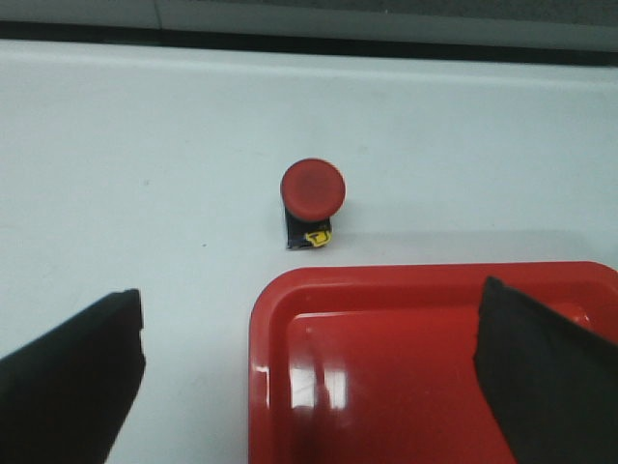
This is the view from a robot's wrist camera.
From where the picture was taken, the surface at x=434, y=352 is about 32.5 cm away.
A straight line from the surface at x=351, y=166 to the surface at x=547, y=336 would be 29.5 cm long.
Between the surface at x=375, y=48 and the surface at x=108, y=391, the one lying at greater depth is the surface at x=375, y=48.
